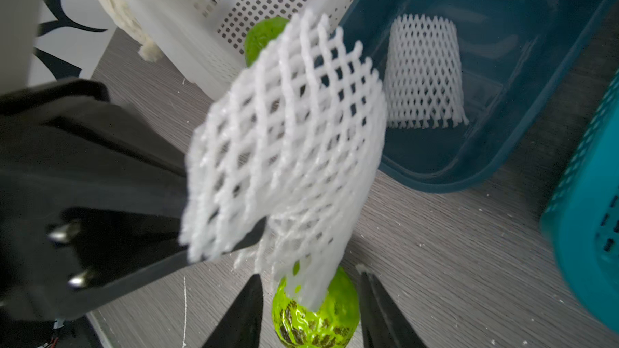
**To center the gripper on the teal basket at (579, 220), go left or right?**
right

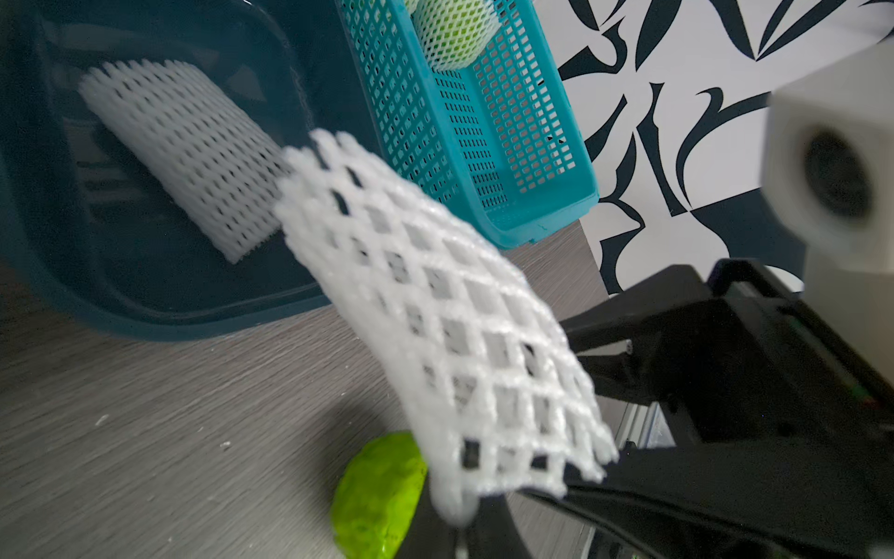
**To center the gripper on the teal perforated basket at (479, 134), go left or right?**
right

